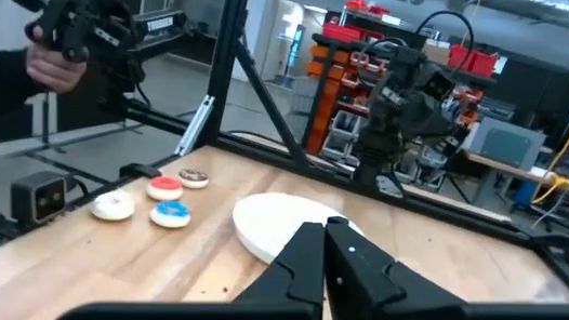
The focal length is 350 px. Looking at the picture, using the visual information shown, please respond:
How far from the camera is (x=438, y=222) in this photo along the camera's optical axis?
69.3 centimetres

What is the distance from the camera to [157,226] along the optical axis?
0.430 m

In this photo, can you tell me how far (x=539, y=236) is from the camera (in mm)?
673

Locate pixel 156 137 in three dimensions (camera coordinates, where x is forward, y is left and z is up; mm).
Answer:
(3074, 1119, 192)

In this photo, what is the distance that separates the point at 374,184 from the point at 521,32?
14.188 ft

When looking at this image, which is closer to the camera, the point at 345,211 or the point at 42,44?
the point at 42,44

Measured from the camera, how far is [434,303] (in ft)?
0.179

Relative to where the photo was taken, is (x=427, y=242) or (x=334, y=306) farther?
(x=427, y=242)

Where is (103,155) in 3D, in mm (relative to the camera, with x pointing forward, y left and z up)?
(2482, 1282, 33)

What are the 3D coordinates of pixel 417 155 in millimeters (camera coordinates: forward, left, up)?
(2167, -823, 29)

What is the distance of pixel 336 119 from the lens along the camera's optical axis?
7.957 feet

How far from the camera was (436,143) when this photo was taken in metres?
0.575

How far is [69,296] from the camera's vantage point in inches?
11.72

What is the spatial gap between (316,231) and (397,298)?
0.035m

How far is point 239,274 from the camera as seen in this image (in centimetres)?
38.5

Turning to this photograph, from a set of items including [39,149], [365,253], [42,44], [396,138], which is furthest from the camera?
[39,149]

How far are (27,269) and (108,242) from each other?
77 millimetres

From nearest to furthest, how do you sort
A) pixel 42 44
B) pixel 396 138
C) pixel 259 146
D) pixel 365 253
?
pixel 365 253
pixel 42 44
pixel 396 138
pixel 259 146

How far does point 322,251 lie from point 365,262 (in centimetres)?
1.1

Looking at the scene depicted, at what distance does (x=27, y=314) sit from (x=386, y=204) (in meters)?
0.602

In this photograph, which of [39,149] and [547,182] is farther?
[39,149]

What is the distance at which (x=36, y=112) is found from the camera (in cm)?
237.8

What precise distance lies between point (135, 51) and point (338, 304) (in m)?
0.819
